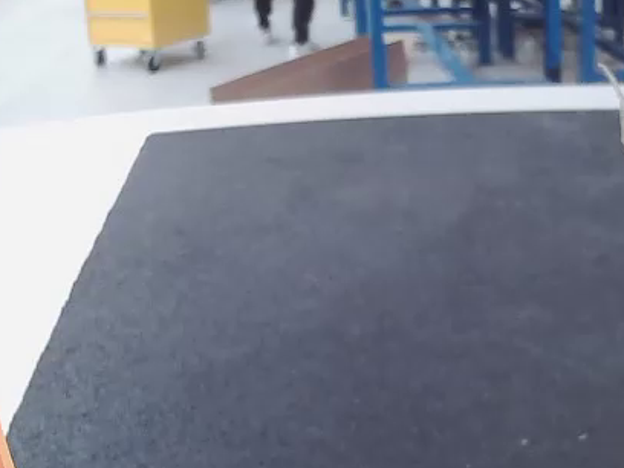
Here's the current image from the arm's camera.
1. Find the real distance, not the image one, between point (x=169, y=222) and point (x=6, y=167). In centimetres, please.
Roughly 30.4 cm
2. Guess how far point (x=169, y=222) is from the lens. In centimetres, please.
Roughly 71.5 cm
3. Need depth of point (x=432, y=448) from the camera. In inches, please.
Roughly 16.4 in
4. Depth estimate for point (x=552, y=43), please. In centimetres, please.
Roughly 302.9 cm
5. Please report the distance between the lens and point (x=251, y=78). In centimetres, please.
Roughly 275.9 cm
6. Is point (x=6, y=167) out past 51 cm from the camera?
Yes
